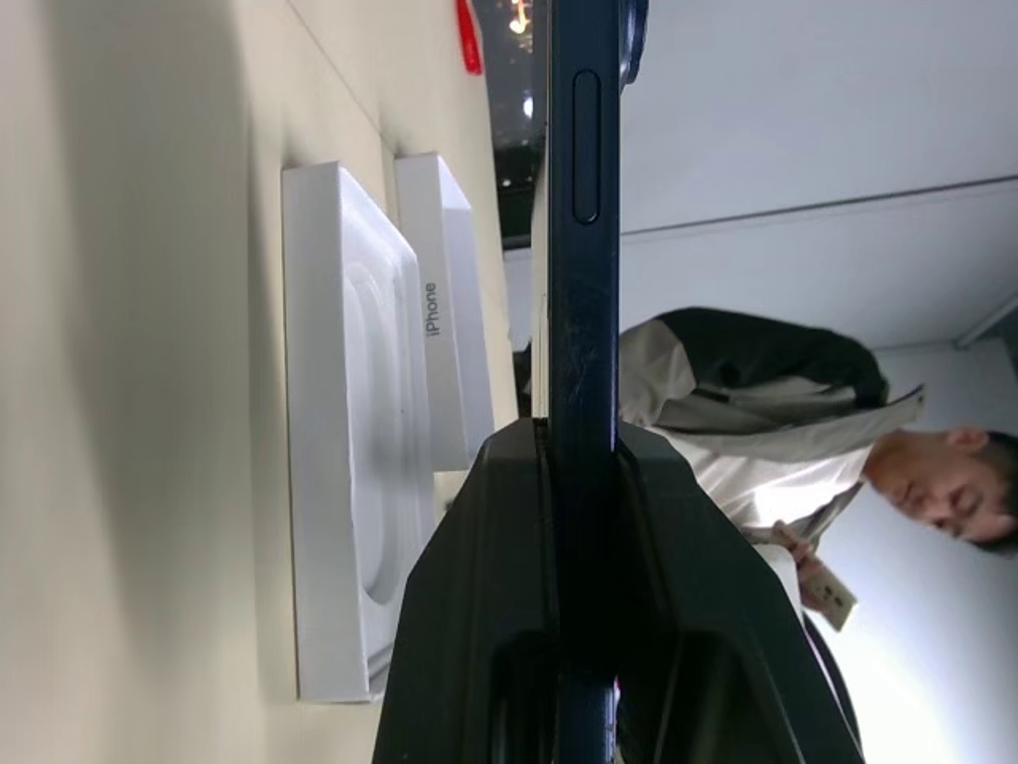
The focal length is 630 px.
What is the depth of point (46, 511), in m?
0.108
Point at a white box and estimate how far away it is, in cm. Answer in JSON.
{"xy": [376, 335], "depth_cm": 28.7}
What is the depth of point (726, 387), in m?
0.907
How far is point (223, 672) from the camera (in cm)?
14.9
